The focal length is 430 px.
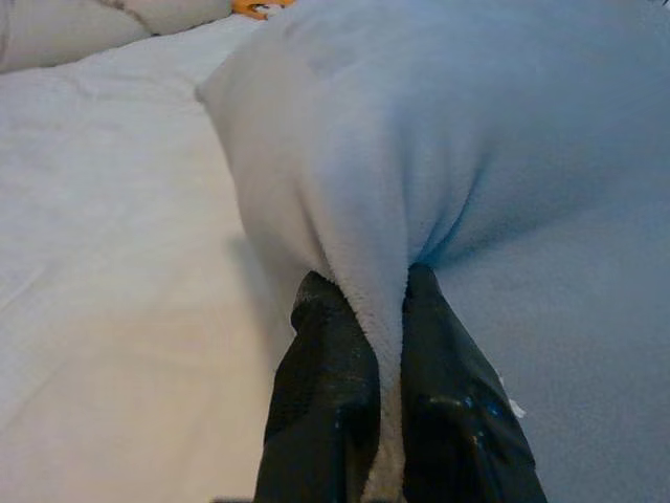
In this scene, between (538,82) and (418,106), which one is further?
(538,82)

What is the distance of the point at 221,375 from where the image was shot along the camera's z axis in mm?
302

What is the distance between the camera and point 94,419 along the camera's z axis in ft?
0.922

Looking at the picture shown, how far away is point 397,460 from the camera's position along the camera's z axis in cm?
6.7

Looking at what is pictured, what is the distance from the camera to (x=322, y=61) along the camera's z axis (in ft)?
0.442

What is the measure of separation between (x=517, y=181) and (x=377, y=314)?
6.1 cm

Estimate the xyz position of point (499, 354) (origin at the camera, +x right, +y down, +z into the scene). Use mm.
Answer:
(36, 23, 95)

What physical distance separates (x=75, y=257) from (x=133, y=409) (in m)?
0.193

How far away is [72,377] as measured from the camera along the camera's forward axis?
306 mm

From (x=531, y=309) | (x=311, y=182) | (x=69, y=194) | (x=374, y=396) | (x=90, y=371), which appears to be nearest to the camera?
(x=374, y=396)

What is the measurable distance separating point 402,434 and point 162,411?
26.4cm

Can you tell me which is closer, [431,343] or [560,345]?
[431,343]

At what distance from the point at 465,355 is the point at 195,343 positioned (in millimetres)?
295

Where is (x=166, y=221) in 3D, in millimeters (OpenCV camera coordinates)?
(-176, -31, 440)

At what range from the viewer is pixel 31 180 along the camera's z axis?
0.518 metres

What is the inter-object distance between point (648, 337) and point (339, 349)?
82 millimetres

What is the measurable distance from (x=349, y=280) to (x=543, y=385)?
0.179ft

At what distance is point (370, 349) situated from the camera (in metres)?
0.066

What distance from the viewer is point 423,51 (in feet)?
0.369

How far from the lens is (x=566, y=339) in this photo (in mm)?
100

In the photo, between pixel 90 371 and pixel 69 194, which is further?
pixel 69 194

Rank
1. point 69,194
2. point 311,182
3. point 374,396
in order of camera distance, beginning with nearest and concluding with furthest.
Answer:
point 374,396 → point 311,182 → point 69,194

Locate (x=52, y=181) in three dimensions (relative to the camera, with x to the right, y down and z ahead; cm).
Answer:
(-34.4, -8.4, 51.3)
